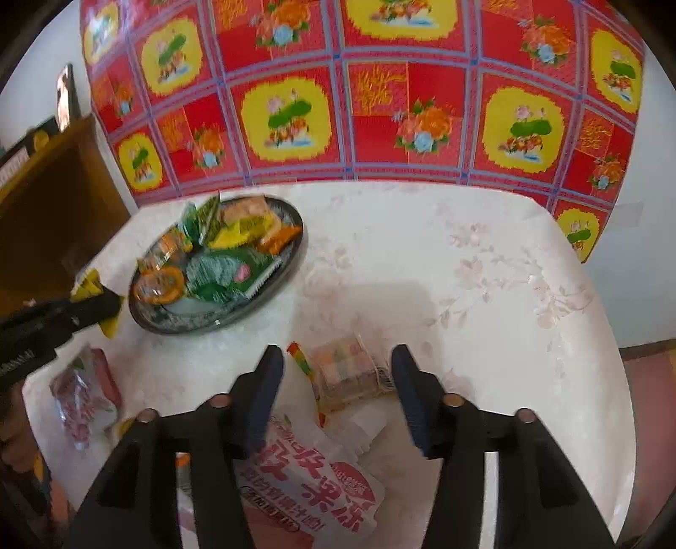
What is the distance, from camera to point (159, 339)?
0.168 meters

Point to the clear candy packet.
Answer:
[347,372]

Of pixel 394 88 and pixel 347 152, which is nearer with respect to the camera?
pixel 394 88

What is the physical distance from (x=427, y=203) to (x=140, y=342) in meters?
0.297

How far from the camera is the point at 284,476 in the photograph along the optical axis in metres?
0.069

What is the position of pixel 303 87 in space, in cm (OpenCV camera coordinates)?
(-4.0, -22.2, 23.2)

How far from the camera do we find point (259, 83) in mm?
230

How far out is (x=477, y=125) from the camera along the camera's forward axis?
0.227 meters

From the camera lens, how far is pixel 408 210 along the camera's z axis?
0.237 metres

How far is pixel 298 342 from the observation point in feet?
0.521

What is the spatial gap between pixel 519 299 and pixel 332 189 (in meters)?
0.223

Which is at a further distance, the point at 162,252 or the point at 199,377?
the point at 162,252

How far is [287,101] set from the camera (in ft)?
0.811

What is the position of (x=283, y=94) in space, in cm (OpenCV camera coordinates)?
(-6.5, -22.0, 24.1)

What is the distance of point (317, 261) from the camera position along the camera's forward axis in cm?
20.6

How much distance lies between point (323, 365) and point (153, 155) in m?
0.437

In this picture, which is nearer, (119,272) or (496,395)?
(496,395)

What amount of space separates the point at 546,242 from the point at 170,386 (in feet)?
1.087
